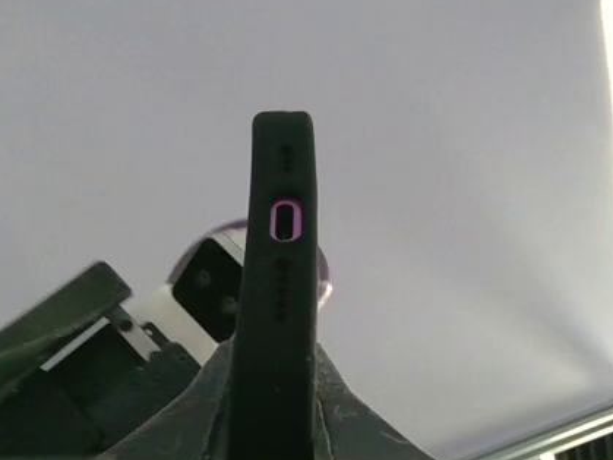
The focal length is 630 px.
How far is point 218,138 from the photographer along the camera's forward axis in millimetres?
736

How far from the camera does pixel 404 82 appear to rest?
76.5cm

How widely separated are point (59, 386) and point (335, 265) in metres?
0.549

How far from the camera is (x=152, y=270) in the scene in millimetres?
751

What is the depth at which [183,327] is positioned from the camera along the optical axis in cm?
30.5

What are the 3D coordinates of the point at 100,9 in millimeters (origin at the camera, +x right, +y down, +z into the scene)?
(-222, -236, 683)

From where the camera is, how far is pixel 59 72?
686mm

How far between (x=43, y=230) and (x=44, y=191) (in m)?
0.046

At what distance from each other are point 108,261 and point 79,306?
19.47 inches

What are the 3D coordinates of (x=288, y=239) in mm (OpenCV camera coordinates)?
(-3, 2, 107)

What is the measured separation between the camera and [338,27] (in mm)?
737

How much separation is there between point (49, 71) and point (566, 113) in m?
0.622

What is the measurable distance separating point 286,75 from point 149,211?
223 mm

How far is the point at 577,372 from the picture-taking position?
0.906 meters

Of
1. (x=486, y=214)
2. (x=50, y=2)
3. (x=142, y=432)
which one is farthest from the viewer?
(x=486, y=214)

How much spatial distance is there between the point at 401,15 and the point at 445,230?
266mm

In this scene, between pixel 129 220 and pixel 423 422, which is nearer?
pixel 129 220

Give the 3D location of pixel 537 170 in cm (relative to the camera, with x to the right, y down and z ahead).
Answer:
(29.6, -7.5, 82.3)

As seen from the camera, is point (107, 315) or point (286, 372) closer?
point (286, 372)

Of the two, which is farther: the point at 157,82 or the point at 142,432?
the point at 157,82

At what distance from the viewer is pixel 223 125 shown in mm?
734

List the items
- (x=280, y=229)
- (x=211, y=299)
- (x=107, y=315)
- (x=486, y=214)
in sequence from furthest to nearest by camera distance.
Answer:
(x=486, y=214), (x=211, y=299), (x=107, y=315), (x=280, y=229)

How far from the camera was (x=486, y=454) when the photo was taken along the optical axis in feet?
2.945
